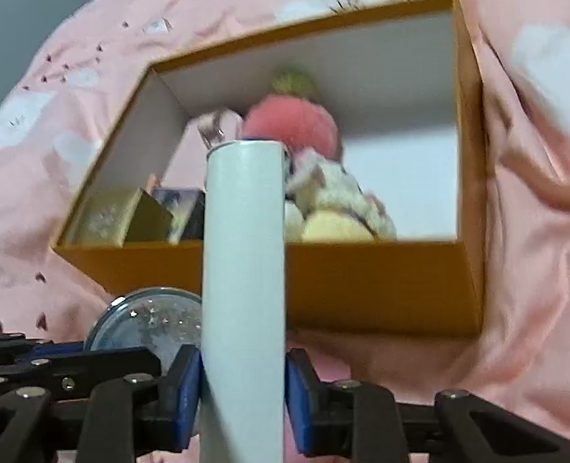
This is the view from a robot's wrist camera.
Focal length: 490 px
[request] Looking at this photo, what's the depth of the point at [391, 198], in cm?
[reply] 38.9 centimetres or so.
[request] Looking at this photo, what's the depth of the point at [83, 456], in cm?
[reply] 6.6 centimetres or so.
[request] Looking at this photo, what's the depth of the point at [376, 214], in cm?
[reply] 31.2 centimetres or so.
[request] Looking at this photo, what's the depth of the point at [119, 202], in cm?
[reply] 36.6 centimetres or so.
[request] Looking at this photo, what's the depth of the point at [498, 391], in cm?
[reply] 26.9 centimetres or so.
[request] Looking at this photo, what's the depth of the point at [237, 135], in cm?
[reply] 45.3 centimetres or so.
